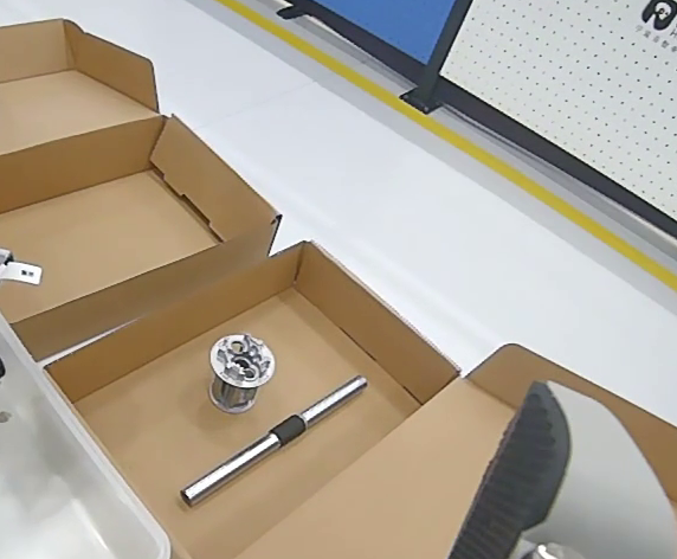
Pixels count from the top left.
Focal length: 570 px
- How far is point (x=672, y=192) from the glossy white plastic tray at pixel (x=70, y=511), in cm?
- About 198.9 centimeters
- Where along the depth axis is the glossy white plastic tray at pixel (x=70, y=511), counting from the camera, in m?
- About 0.394 meters
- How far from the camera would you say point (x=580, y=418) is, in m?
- About 0.091 meters
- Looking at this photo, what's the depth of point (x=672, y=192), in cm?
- About 190.9 centimeters
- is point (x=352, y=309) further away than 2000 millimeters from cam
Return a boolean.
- False
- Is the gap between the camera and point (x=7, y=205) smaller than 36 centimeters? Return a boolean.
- False
